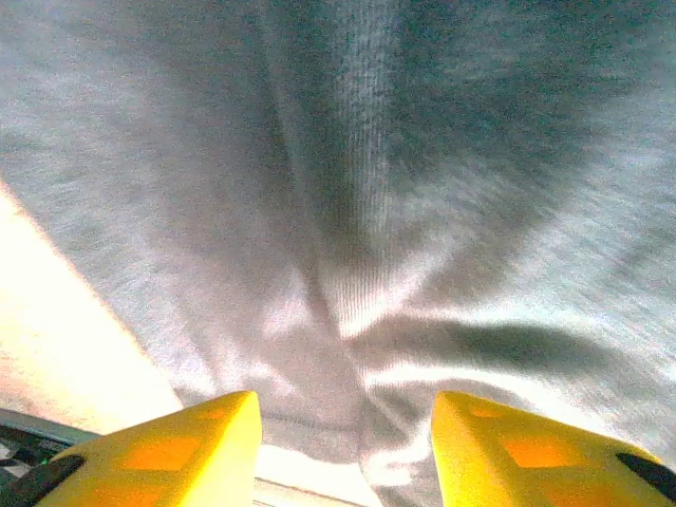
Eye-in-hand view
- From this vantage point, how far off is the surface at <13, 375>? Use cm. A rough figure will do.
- 27 cm
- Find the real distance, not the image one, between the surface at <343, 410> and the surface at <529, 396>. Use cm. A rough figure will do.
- 7 cm
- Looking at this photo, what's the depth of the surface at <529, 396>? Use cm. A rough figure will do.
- 11 cm
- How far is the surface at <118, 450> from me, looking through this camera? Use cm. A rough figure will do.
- 7 cm
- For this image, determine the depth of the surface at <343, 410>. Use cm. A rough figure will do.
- 15 cm
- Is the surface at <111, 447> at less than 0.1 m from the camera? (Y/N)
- Y
